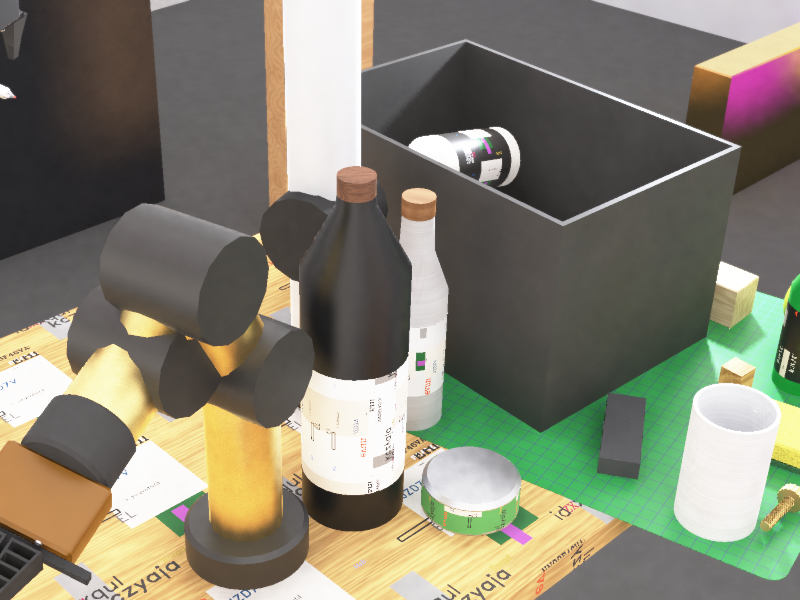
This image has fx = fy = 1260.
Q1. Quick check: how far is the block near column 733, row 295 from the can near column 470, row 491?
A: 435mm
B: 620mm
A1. A

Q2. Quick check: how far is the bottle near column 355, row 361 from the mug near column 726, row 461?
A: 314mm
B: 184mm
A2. A

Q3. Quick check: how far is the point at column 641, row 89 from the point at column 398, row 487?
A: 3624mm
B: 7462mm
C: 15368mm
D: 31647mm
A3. A

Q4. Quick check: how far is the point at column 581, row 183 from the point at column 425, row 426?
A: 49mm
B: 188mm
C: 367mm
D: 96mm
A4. C

